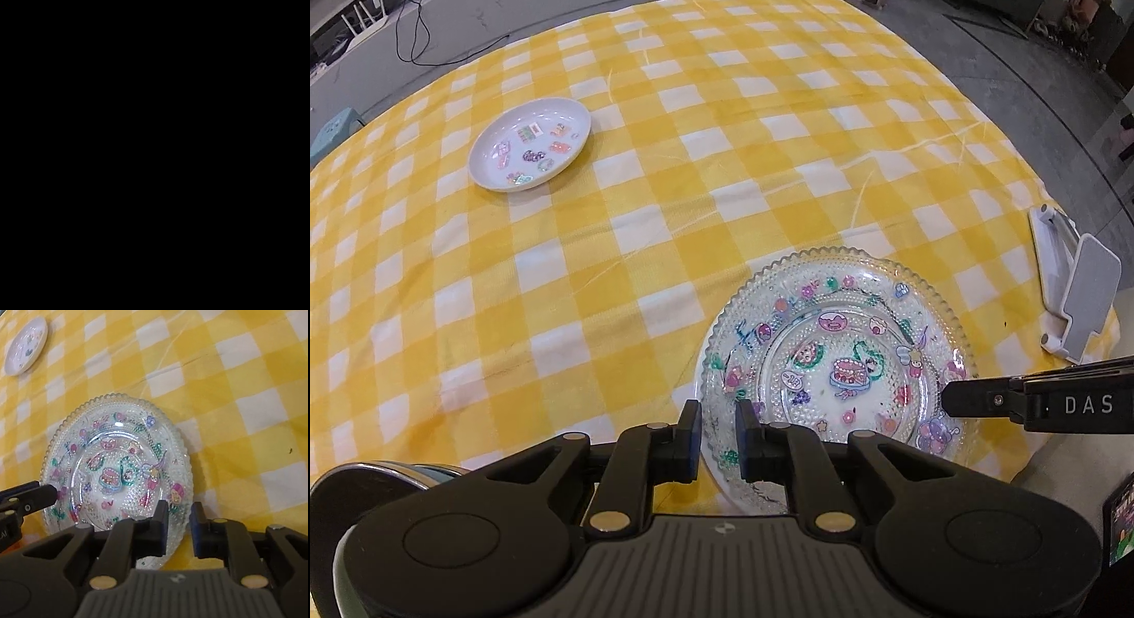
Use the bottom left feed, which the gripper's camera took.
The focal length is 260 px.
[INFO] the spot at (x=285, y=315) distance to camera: 16.2 cm
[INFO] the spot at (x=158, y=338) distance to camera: 21.6 cm
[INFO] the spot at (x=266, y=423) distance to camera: 16.2 cm
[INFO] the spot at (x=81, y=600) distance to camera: 5.3 cm
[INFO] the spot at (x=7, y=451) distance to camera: 30.3 cm
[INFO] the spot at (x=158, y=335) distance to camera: 21.7 cm
